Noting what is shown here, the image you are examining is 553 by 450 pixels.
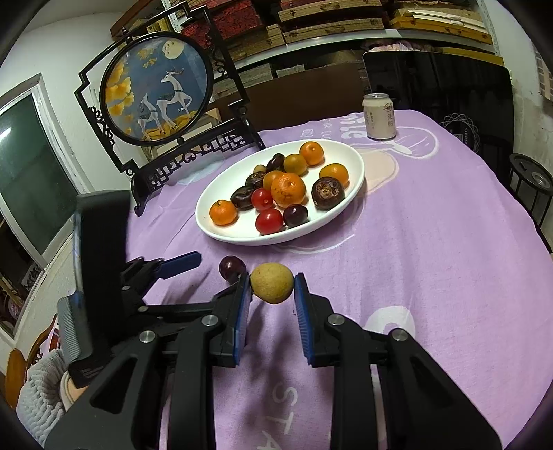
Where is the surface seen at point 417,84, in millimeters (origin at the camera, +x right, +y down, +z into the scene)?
(1717, -1685, 1684)

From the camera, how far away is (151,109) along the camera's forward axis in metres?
0.408

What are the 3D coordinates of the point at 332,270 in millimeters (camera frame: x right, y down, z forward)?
(57, 43, 198)

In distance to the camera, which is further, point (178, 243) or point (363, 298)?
point (178, 243)

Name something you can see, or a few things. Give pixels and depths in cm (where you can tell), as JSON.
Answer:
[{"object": "drink can", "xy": [379, 116], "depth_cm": 33.2}, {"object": "small yellow fruit", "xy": [271, 283], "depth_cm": 11.4}, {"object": "dark stool", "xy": [532, 180]}, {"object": "white plate", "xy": [318, 218]}, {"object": "black stand", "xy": [155, 90], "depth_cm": 38.2}, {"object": "dark cherry", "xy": [232, 267], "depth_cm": 21.1}]

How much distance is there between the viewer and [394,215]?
21.4cm

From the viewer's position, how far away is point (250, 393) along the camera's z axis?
132 millimetres

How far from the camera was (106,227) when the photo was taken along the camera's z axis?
78 millimetres

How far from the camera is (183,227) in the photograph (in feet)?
1.134

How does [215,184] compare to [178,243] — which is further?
[215,184]

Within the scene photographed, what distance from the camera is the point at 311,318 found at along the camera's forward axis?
79mm

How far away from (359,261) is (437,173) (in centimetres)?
19.1

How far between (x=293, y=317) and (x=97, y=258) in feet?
0.511

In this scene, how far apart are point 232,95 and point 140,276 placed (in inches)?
47.64

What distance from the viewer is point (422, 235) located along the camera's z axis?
0.180 m

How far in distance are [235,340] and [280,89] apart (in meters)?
1.192

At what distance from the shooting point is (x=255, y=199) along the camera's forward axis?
28.3 centimetres

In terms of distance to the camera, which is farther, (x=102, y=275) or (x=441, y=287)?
(x=441, y=287)
